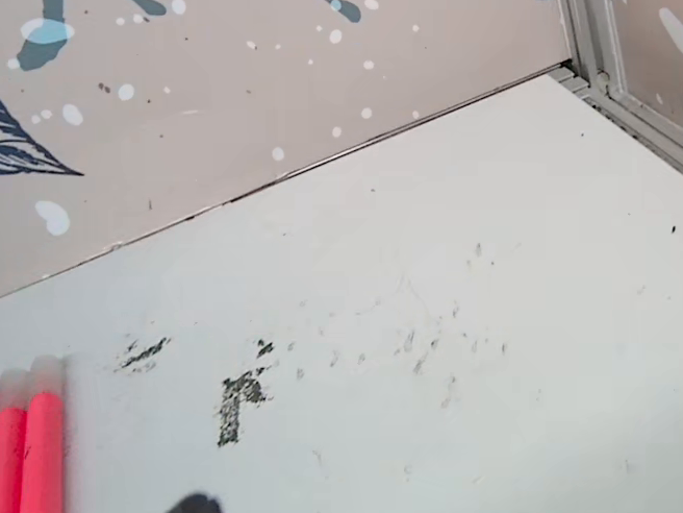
- Tell me the distance from the camera to the spot at pixel 644,468. Answer in a sentence.
- The distance between the lens and the spot at pixel 644,468 is 282 millimeters.
- Judging from the image, how far is the spot at pixel 644,468 from the spot at pixel 552,120? Answer in a sentence.
- The estimated distance from the spot at pixel 552,120 to the spot at pixel 644,468 is 303 millimeters.
- From where this photo was taken, how far away is the spot at pixel 369,442? Answer in a sentence.
- The estimated depth of the spot at pixel 369,442 from the camera is 358 millimeters.
- The spot at pixel 188,470 — depth? Answer in a sentence.
- In camera coordinates, the spot at pixel 188,470 has a depth of 395 millimeters.
- Please tell me the depth of the spot at pixel 552,120 as seen from the camera. Answer in a sentence.
- The spot at pixel 552,120 lies at roughly 523 millimeters from the camera.
- More than 780 millimeters between the camera and the spot at pixel 56,52? (yes/no)
- no
